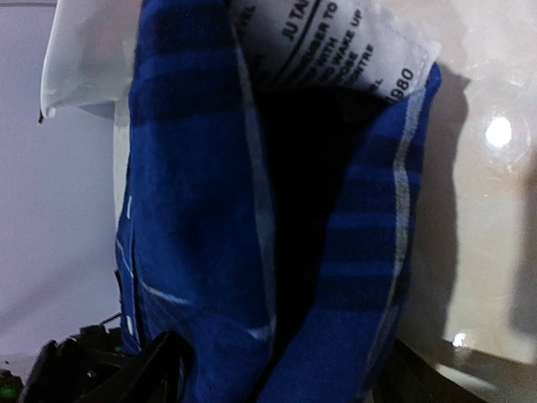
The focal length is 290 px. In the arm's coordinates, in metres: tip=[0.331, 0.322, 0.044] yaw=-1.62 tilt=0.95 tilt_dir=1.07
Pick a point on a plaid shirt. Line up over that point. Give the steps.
Plaid shirt: pixel (263, 247)
Spot straight below the gripper: (338, 316)
Error right in the image: about 0.013 m (measured in the arm's xy plane; from this camera angle, the point appears left of the landing spot)
Error up in the image: about 0.042 m
Image right, in the arm's axes = (cos(yaw), sin(yaw)) = (cos(-1.62), sin(-1.62)) = (-0.049, -0.999)
Image up, in the arm's axes = (-sin(yaw), cos(yaw)) = (0.999, -0.049)
Move = error right * image right + error up * image up = 0.013 * (-0.049, -0.999) + 0.042 * (0.999, -0.049) = (0.041, -0.015) m
New position = tip + move = (0.331, 0.322) + (0.041, -0.015) = (0.372, 0.307) m
Length of the move = sqrt(0.041^2 + (-0.015)^2) = 0.044 m
Lined up before the move (within 0.02 m)? 0.044 >= 0.02, so no
